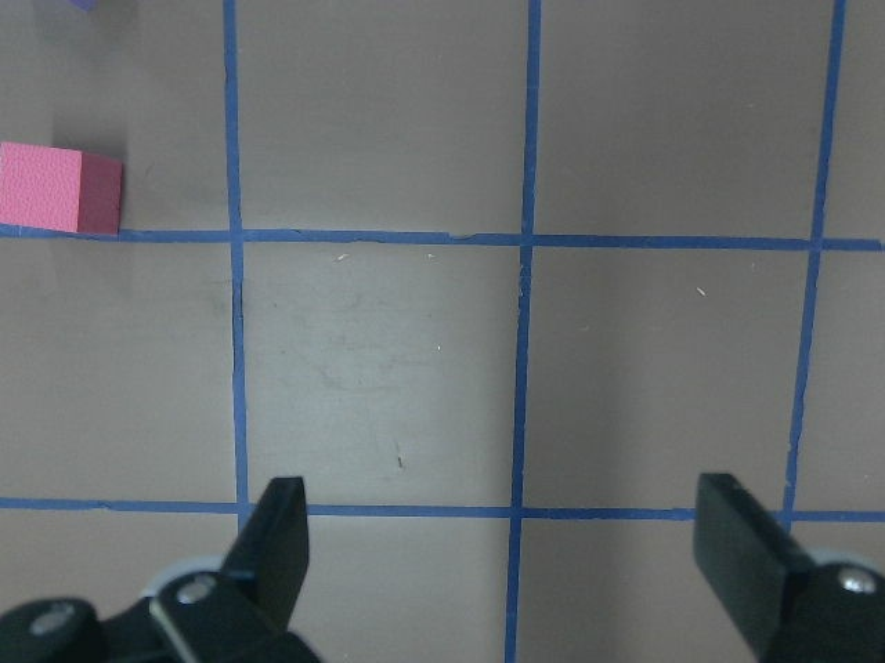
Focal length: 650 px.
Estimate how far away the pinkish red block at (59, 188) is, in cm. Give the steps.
Physical size ≈ 5.9 cm
Edges: (54, 230), (64, 149)
Apparent size = sqrt((64 - 54)^2 + (230 - 149)^2) = 82 px
Distance from the camera = focal length * physical size / apparent size = 650 * 5.9 / 82 = 46.8 cm
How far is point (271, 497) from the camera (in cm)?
13.1
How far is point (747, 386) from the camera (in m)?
0.554
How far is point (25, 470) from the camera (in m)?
0.561
